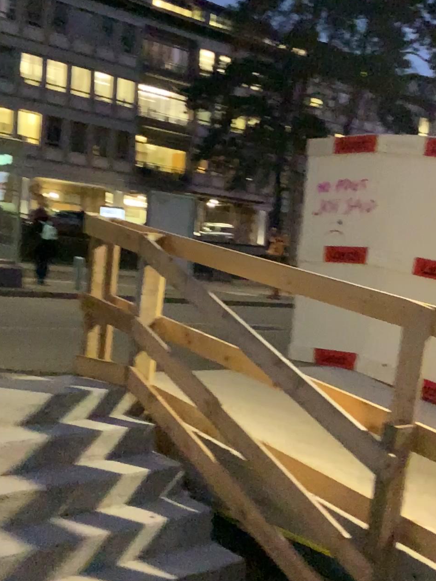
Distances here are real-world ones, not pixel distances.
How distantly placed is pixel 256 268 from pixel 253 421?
0.80m

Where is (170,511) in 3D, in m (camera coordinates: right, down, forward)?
(-0.25, 1.16, 3.85)

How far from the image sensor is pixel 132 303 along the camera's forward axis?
4636 mm

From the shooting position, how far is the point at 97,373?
468 cm

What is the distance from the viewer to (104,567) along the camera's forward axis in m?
3.39

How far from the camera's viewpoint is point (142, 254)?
14.3 feet

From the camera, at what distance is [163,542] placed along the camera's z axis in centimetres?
372

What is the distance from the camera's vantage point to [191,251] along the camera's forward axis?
13.9 ft

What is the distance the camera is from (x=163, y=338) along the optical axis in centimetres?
433

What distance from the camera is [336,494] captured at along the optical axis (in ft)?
11.6

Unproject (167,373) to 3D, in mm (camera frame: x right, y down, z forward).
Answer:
(-298, 482, 4295)

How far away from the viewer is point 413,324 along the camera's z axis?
123 inches

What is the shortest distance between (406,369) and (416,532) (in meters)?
0.75

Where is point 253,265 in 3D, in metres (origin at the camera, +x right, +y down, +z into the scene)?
(0.19, -0.13, 3.83)
